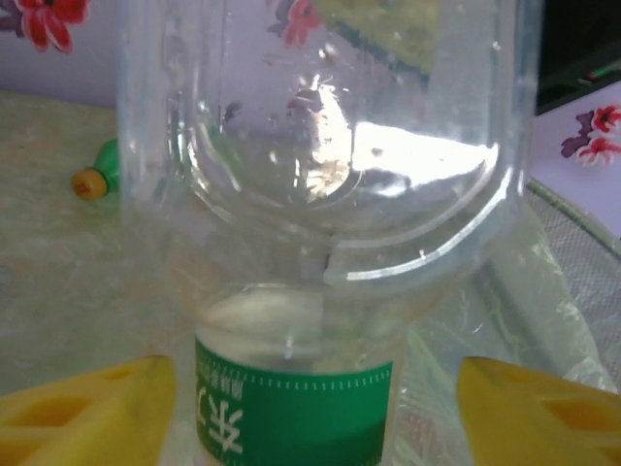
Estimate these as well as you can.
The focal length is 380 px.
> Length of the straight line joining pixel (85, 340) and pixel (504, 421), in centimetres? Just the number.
33.4
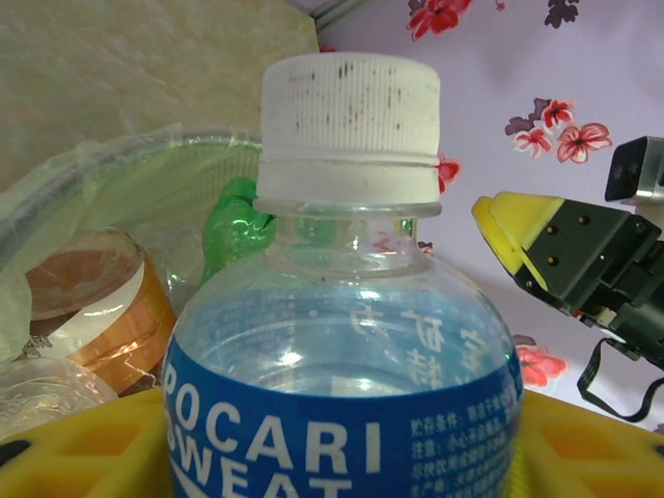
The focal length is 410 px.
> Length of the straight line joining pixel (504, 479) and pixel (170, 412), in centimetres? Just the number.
5.5
